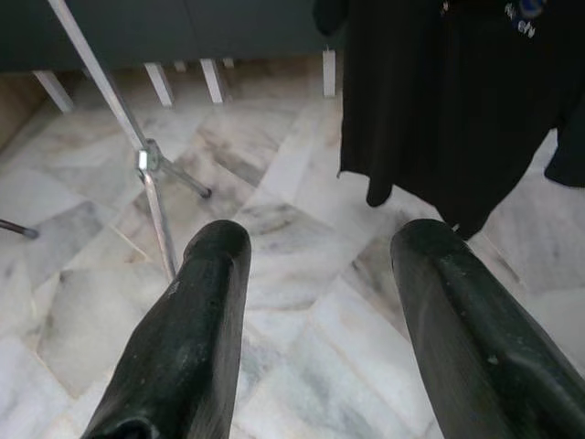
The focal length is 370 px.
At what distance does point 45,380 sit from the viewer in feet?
2.602

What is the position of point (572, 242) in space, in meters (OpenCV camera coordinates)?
(0.653, 0.054, 0.873)

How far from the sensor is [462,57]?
0.501 m

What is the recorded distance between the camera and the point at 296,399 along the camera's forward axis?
0.721 metres

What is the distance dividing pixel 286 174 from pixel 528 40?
0.727 m

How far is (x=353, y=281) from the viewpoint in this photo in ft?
2.827

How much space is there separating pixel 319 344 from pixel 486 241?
1.555 ft

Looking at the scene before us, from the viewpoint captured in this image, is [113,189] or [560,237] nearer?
[560,237]

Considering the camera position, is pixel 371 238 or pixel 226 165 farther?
pixel 226 165

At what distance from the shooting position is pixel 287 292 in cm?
86.0

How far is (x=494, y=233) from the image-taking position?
0.904 meters

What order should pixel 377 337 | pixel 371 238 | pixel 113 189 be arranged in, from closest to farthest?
pixel 377 337
pixel 371 238
pixel 113 189

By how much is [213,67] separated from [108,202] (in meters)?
0.552

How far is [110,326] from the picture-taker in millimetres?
852

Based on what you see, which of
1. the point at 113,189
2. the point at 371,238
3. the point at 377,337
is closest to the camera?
the point at 377,337

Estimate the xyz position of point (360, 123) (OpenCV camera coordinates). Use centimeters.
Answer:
(13.0, -19.5, 74.9)

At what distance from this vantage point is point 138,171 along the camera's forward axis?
2.273ft

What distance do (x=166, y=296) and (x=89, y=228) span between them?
43.04 inches

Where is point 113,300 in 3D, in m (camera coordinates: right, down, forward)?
(-0.438, 0.194, 0.889)

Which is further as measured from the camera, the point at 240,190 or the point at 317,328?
the point at 240,190

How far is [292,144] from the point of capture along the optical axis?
1.163 m

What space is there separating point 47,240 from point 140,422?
45.04 inches

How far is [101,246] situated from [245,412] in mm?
587
